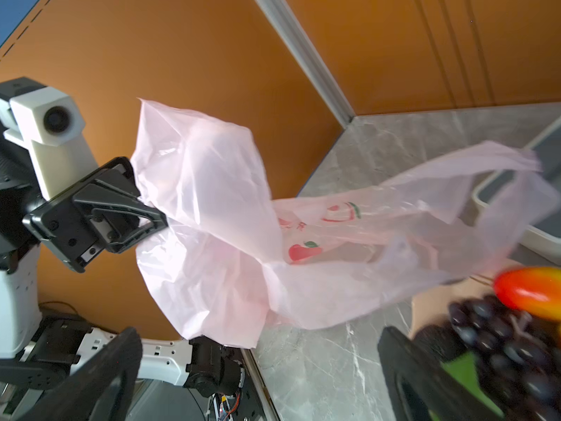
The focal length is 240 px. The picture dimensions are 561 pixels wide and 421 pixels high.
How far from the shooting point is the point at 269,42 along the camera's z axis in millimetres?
687

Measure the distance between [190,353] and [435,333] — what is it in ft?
1.387

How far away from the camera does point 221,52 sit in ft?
2.078

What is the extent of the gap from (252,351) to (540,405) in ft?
1.618

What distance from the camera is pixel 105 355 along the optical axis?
0.243 ft

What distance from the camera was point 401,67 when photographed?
0.598m

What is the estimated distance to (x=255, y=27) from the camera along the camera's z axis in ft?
2.157

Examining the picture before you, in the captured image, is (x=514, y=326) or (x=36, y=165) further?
(x=514, y=326)

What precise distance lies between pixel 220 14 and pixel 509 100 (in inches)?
27.19

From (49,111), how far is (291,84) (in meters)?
0.695

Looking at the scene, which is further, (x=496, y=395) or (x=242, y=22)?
(x=242, y=22)

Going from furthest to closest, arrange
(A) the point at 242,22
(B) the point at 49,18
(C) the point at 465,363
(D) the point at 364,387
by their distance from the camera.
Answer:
(A) the point at 242,22, (B) the point at 49,18, (D) the point at 364,387, (C) the point at 465,363

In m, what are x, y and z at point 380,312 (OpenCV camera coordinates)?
(0.176, 0.168, 0.437)

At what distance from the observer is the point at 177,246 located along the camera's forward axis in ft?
0.589

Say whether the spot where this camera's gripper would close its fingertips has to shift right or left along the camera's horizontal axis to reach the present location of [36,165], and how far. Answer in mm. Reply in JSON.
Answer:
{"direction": "left", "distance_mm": 188}

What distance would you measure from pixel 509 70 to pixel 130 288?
3.349ft

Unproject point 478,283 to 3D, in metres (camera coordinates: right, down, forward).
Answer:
(0.253, 0.087, 0.325)

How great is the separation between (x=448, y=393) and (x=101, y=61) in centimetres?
75.2

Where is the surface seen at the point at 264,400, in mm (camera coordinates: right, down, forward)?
(-36, 361, 488)

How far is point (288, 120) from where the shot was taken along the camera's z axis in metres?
0.777

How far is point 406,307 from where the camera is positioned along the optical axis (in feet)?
1.358

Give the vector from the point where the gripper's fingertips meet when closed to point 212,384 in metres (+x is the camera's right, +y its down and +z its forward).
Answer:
(-0.133, 0.280, 0.380)

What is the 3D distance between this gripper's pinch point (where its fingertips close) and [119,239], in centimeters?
19.4

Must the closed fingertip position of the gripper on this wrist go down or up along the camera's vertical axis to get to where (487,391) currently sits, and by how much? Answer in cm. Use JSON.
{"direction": "down", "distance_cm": 11.3}

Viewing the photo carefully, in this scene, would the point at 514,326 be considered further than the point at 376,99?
No

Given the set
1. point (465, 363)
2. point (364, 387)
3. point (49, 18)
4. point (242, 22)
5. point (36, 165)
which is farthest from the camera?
point (242, 22)

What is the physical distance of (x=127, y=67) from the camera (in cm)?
54.6
